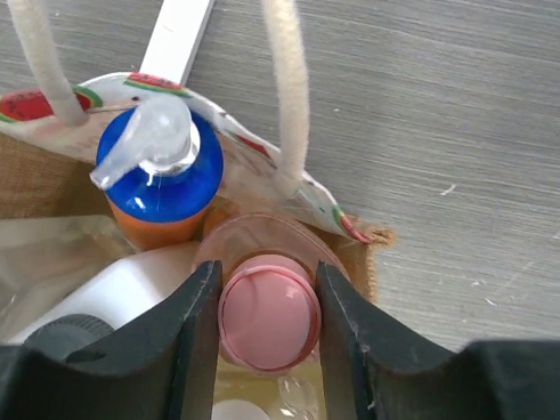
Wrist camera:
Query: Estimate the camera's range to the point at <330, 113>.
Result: roughly 13.1 inches
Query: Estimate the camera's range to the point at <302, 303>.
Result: roughly 5.0 inches
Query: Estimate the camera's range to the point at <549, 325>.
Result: roughly 13.1 inches
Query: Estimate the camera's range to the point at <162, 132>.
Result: roughly 6.5 inches
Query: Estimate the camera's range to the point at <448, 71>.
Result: roughly 13.1 inches
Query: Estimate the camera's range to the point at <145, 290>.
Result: roughly 6.8 inches
